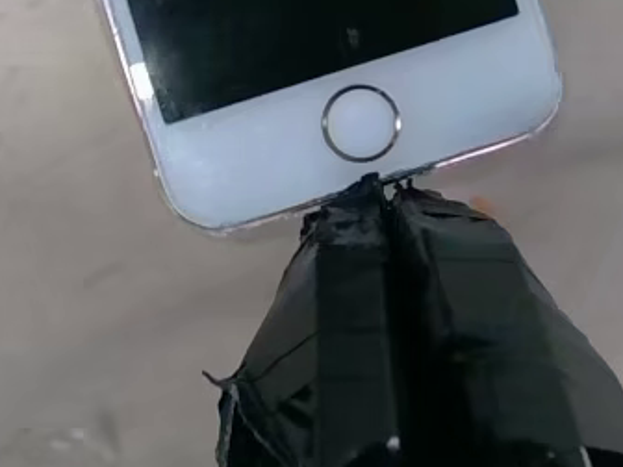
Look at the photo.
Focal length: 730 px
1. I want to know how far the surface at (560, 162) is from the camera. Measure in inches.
Maybe 4.3 inches.
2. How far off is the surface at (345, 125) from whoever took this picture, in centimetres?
It's 10.2 centimetres away.
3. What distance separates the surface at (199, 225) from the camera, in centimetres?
Somewhere near 10.3 centimetres.
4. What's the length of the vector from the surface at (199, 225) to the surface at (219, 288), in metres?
It's about 0.010 metres.
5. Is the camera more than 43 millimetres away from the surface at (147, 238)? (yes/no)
yes
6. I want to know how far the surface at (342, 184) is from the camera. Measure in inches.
The camera is 4.0 inches from the surface at (342, 184).
